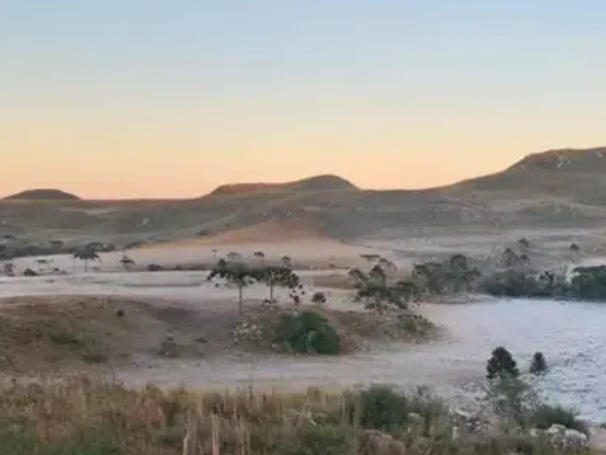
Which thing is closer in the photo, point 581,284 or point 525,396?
point 525,396

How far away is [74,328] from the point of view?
87.7 ft

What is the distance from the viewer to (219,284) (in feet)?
129

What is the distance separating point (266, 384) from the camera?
68.2ft

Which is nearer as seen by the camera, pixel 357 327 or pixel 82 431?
pixel 82 431

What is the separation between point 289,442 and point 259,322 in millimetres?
17304

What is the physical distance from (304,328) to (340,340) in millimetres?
1142

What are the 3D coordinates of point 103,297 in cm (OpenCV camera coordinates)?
(-601, 216, 3073)

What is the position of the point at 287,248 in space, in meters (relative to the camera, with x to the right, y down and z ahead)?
(-1.02, 1.62, 73.15)

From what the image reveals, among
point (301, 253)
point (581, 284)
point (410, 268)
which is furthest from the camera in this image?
point (301, 253)

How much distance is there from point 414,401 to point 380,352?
1211 cm

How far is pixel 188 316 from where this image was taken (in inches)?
1167

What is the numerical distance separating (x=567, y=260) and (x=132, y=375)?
130ft

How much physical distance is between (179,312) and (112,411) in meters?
17.7

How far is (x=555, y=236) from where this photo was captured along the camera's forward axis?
72.7 m

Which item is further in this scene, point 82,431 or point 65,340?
point 65,340

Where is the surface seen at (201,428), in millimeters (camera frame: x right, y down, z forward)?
(-1179, 2381, 11661)

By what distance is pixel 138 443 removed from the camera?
10.9m

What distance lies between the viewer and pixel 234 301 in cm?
3195

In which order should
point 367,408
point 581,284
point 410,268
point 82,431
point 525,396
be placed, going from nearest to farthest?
point 82,431, point 367,408, point 525,396, point 581,284, point 410,268

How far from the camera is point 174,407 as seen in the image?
13.3m

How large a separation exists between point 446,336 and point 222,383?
11499 millimetres

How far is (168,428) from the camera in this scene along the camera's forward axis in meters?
11.9
